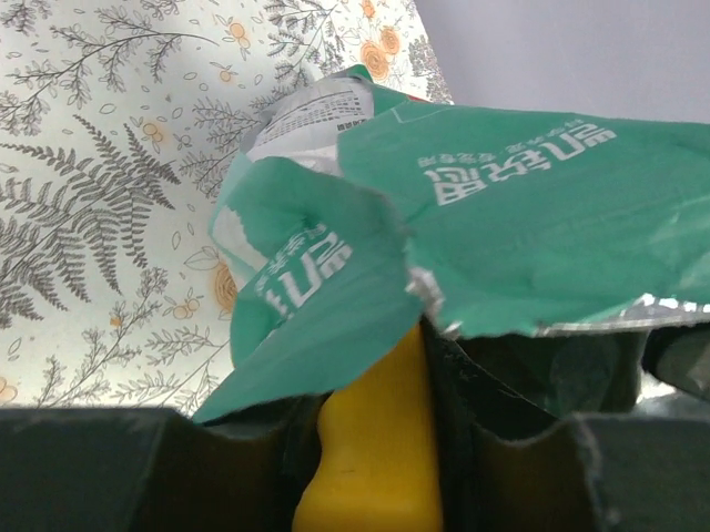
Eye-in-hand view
measured depth of the orange scoop @ (377, 442) (millimeters): 81
far object the spot at (446, 269) vs the spot at (375, 156): spot at (375, 156)
the spot at (308, 418) depth estimate (millimeters): 79
